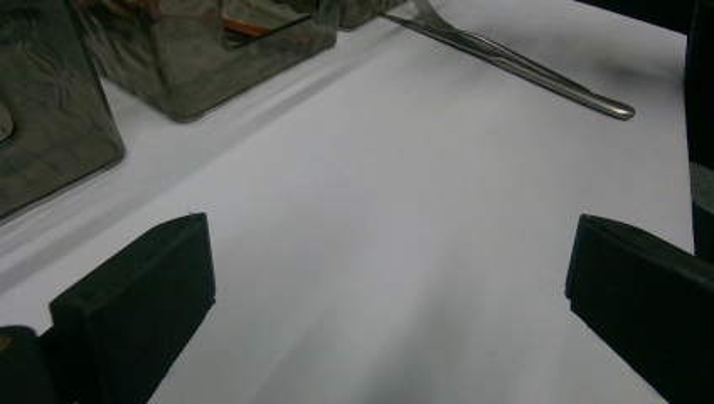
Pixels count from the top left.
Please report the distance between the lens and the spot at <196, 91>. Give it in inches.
7.7 inches.
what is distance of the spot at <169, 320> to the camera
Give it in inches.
2.8 inches.
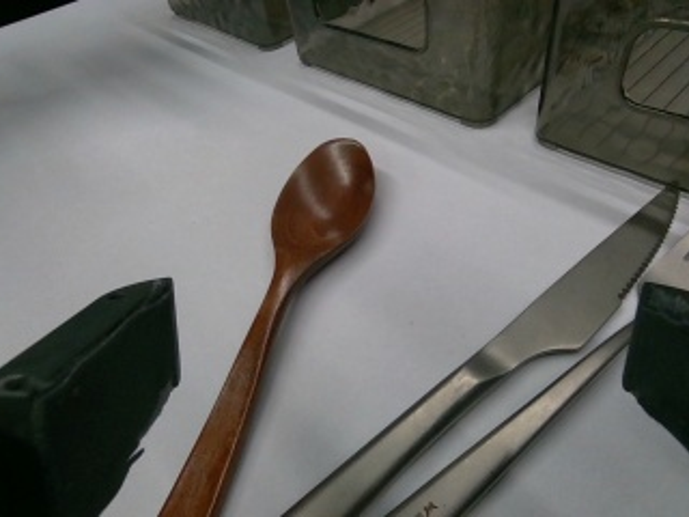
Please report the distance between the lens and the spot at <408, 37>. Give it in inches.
9.1 inches.
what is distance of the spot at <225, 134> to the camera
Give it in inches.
10.4 inches.
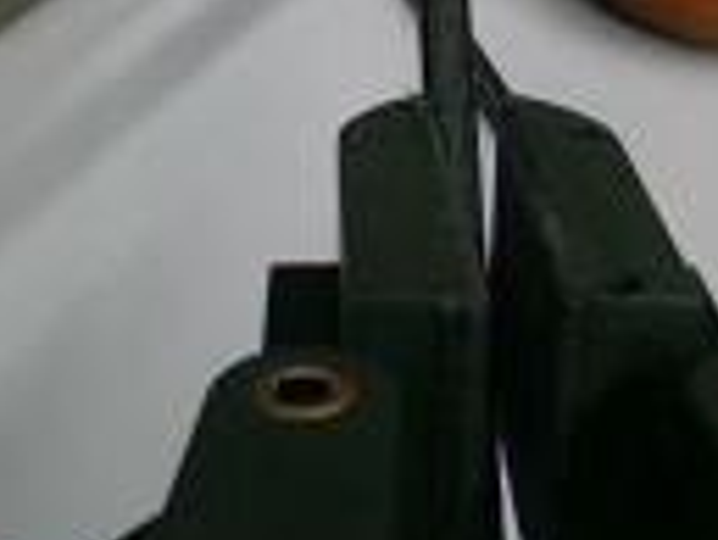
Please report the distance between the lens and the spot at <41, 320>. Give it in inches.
7.6 inches.
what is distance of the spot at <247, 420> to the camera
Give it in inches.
2.7 inches.
